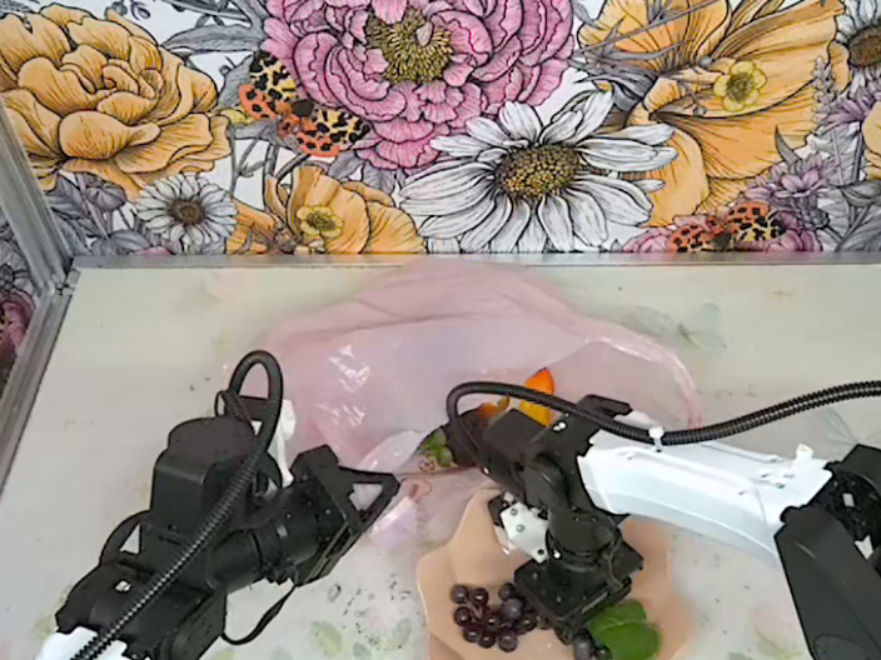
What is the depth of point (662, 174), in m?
1.19
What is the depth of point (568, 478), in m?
0.71
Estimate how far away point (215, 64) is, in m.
1.07
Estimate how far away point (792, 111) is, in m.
1.11
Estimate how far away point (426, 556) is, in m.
0.91
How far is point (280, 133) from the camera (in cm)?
114.2
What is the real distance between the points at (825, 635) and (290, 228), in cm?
89.1
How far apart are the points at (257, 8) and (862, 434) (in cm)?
81.8
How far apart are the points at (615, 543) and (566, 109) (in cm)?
54.8
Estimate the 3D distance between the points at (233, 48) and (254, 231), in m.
0.27
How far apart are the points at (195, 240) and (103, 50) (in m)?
0.29
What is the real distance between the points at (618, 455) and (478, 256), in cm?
66.6
